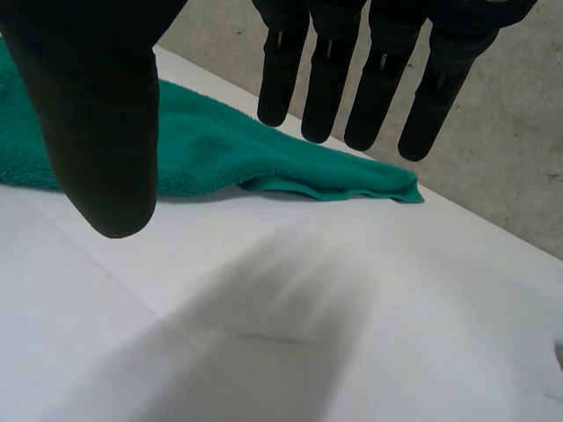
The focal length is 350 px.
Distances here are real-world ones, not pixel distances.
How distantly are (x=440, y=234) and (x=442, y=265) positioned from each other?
0.299 feet

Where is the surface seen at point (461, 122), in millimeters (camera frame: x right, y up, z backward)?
(303, 142, -571)

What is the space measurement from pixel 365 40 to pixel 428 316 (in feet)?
1.64

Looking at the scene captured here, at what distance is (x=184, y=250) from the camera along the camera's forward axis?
23.4cm

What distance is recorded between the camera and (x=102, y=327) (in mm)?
166

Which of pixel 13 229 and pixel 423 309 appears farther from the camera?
pixel 423 309

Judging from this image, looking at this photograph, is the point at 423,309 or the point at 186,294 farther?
the point at 423,309

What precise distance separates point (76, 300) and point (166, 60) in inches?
26.99

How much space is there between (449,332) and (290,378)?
5.95 inches

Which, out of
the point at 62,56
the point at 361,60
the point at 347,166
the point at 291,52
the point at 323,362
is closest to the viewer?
the point at 62,56

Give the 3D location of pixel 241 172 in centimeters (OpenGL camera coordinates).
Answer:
(-3.2, 3.1, -30.5)

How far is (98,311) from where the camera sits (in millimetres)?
172

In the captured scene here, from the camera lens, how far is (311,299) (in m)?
0.24

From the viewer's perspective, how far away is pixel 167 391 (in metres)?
0.15

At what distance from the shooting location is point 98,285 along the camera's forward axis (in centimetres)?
18.6

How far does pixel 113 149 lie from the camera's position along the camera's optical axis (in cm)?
7.1

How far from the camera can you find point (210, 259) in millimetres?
236

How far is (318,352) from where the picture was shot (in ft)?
0.66

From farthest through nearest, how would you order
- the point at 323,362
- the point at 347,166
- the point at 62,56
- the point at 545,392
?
the point at 347,166
the point at 545,392
the point at 323,362
the point at 62,56

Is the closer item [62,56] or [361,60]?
[62,56]

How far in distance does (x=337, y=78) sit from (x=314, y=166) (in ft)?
0.74

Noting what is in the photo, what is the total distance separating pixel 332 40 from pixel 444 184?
1.791 feet

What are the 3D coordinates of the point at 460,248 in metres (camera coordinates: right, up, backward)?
(0.224, -0.050, -0.424)
